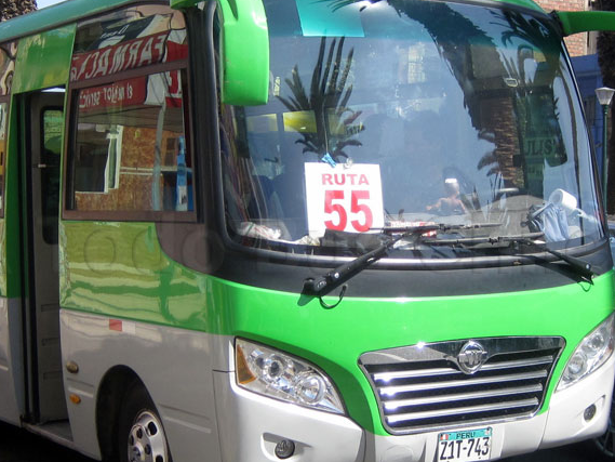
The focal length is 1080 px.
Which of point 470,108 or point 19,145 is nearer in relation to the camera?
point 470,108

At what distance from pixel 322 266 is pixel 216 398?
2.57 feet

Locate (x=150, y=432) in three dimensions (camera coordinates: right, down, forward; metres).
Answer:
(-0.83, 1.07, 5.70)

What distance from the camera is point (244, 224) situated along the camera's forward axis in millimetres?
5033

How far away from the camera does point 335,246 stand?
507cm

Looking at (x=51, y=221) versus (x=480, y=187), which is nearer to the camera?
(x=480, y=187)

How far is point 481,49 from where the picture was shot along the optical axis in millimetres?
5843

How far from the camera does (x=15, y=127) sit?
23.4ft

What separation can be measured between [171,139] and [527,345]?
208 centimetres

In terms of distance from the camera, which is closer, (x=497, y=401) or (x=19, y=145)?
(x=497, y=401)

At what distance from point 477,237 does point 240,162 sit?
4.10ft

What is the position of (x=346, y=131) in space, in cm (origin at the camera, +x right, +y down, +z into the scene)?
(19, -49, 533)

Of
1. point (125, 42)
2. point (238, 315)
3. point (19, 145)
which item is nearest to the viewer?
point (238, 315)

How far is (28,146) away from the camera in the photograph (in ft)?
23.3

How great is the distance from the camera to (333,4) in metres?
5.49

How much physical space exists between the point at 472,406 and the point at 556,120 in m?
1.75

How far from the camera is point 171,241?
538cm

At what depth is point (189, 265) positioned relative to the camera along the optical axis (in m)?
5.22

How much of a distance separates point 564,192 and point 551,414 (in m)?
1.22

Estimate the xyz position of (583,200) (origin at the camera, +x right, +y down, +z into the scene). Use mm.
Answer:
(1502, -165, 5952)

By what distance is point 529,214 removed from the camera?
18.6ft

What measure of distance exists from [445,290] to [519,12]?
186 centimetres

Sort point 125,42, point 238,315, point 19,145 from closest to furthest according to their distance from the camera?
1. point 238,315
2. point 125,42
3. point 19,145
